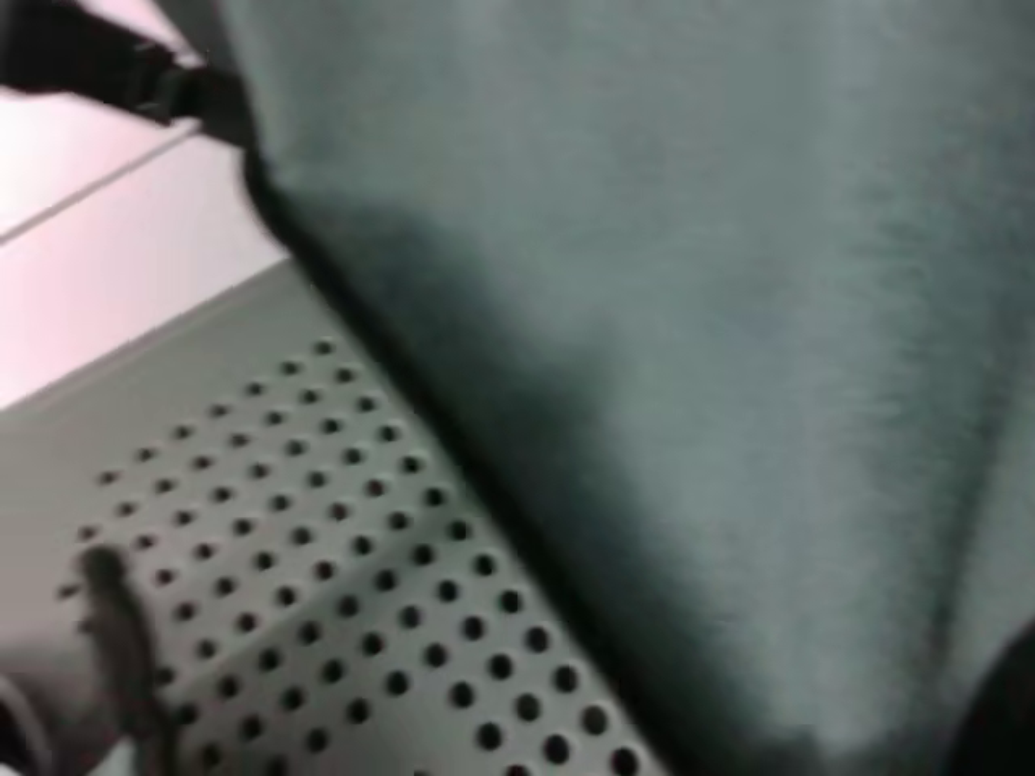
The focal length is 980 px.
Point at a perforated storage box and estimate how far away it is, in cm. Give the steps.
Pixel: (353, 626)
Edge pixels: (172, 707), (471, 494)
Size in the image = √((471 - 172)² + (707 - 494)²) = 367 px
Actual size ≈ 7.4 cm
Distance from the camera = focal length × actual size / size in the image = 980 × 7.4 / 367 = 19.8 cm
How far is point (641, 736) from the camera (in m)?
0.192
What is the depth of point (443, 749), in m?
0.193
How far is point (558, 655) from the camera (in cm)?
20.0
